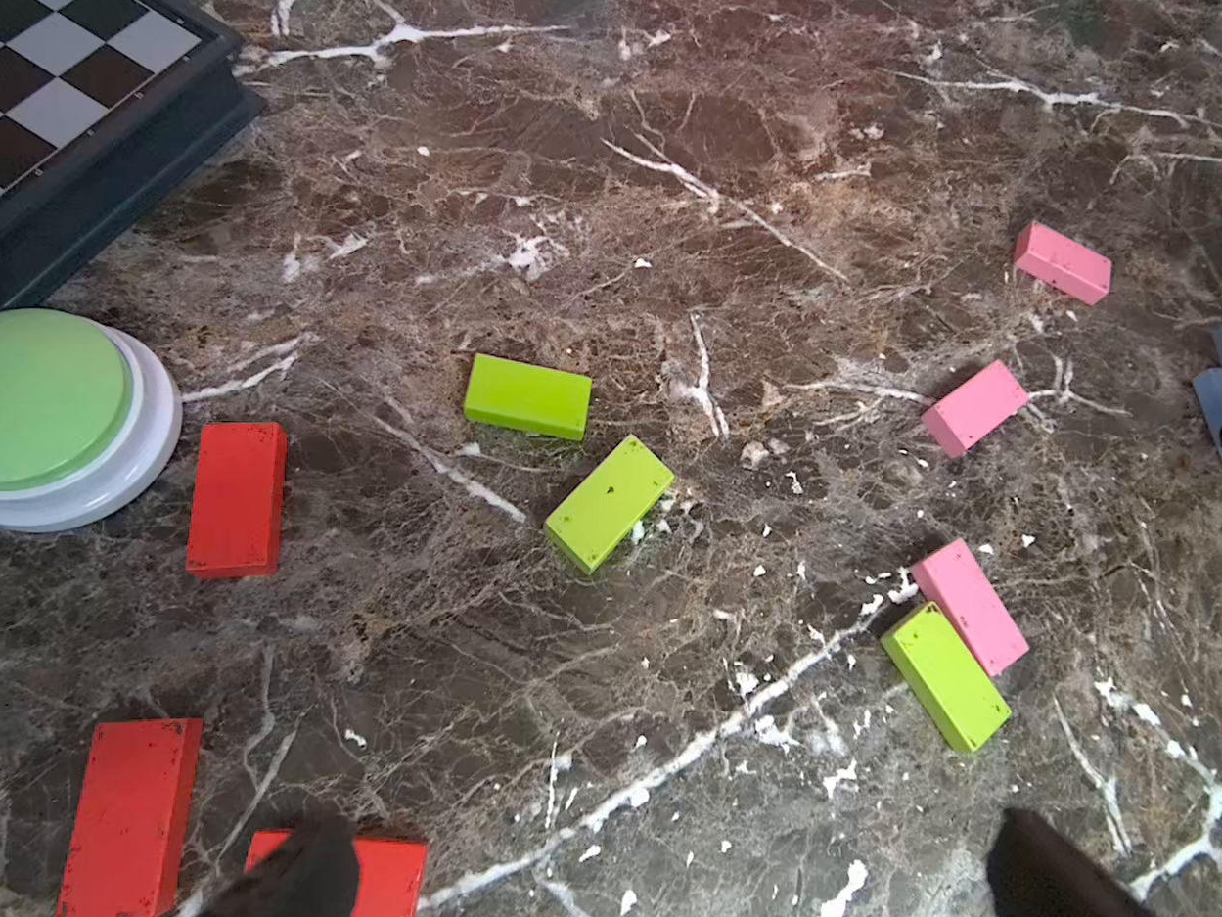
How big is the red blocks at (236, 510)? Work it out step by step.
Physical size ≈ 6.3 cm
Edges: (231, 578), (243, 422)
Size in the image = √((243 - 231)² + (578 - 422)²) = 156 px
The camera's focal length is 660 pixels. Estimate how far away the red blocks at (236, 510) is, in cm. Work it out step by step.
Depth = focal length × physical size / size in the image = 660 × 6.3 / 156 = 26.7 cm
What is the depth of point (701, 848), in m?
0.28
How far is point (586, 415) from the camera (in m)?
0.32
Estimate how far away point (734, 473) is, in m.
0.34
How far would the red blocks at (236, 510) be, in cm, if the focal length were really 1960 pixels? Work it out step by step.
Depth = focal length × physical size / size in the image = 1960 × 6.3 / 156 = 79.2 cm
